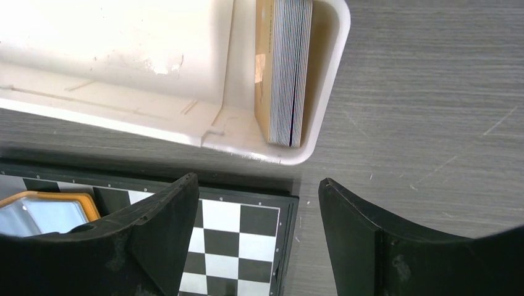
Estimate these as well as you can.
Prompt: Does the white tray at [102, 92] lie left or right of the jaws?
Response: Left

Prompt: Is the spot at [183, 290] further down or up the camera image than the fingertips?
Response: Down

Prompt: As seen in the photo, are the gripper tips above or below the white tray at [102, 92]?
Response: Below

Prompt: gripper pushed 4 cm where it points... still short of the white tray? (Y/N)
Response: Y

